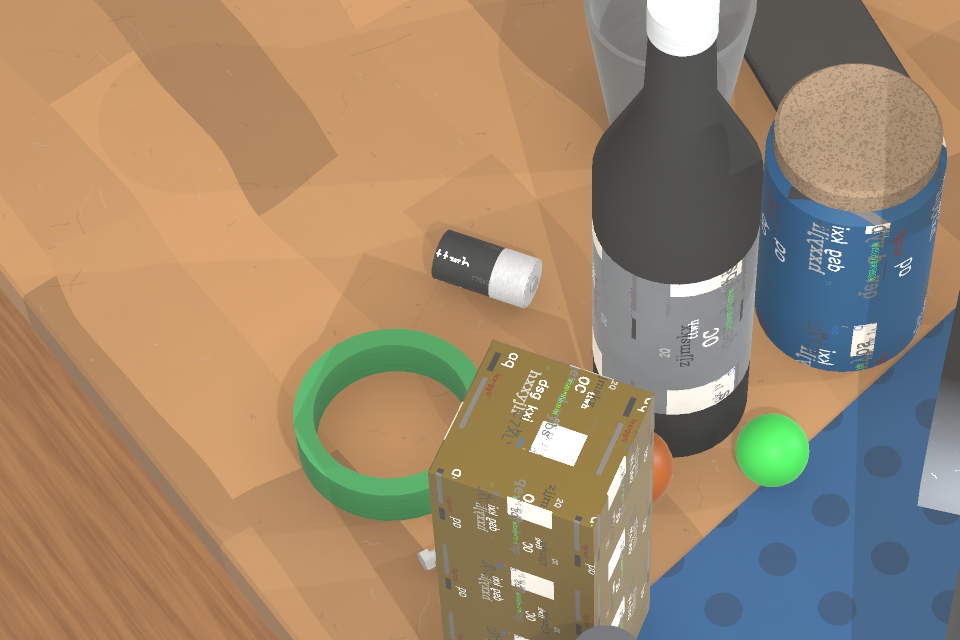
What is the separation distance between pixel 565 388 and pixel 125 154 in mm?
404

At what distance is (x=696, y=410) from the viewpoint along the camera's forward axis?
145.7cm

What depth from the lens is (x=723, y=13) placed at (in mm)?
1564

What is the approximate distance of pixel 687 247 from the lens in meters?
1.34

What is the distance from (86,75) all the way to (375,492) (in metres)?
0.32

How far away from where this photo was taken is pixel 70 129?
1.61m

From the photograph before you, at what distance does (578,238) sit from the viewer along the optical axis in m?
1.56

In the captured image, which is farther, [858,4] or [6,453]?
[6,453]

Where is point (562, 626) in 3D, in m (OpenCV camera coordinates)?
(0.036, 0.133, 1.331)

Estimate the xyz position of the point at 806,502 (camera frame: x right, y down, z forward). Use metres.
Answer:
(0.157, 0.088, 1.472)

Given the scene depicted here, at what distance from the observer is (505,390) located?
4.218 feet

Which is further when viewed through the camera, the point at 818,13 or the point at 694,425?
the point at 818,13

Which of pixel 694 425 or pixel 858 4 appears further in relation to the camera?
pixel 858 4

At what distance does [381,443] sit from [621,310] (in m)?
0.16

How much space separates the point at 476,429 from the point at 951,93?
0.45 metres

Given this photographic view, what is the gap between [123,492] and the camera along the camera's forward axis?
2.46 meters

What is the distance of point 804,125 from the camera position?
4.632ft
